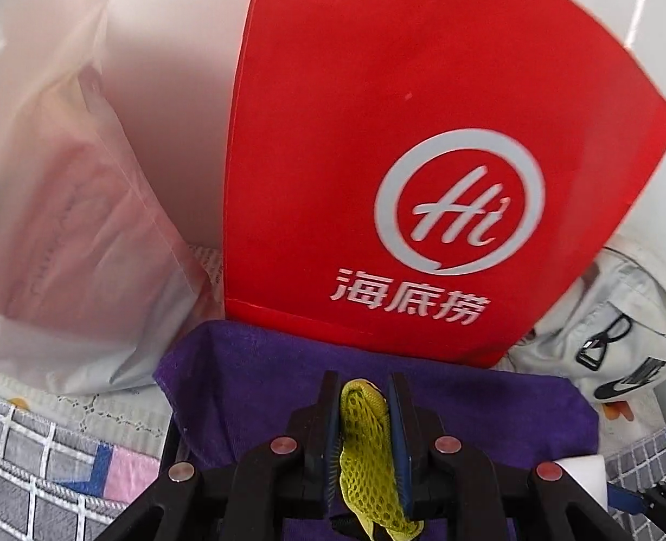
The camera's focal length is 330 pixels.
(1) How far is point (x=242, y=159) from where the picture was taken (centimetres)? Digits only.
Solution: 13.9
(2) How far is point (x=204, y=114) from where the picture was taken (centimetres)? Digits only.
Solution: 21.6
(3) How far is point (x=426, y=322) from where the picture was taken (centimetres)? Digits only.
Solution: 20.7
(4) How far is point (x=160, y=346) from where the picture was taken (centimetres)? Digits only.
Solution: 18.7
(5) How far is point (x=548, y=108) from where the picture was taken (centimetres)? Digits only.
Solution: 10.9
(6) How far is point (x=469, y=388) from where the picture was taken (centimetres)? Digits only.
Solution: 23.3
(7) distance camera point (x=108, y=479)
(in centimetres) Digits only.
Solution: 14.2
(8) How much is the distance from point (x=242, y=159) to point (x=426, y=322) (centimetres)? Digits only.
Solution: 14.7
